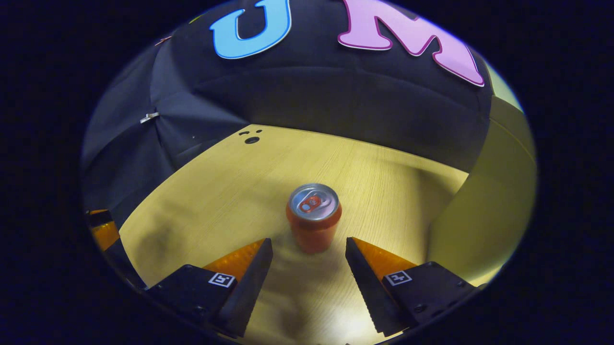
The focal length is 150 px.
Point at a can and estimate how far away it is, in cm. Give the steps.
Position in the image: (314, 206)
Endpoints: (291, 225), (341, 208)
Size in the image = √((341 - 291)² + (225 - 208)²) = 53 px
Real size ≈ 5.3 cm
Depth = focal length · real size / size in the image = 150 · 5.3 / 53 = 15.0 cm
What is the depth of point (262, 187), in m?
0.34
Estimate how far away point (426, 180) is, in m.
0.32
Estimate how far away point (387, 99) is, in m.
0.30
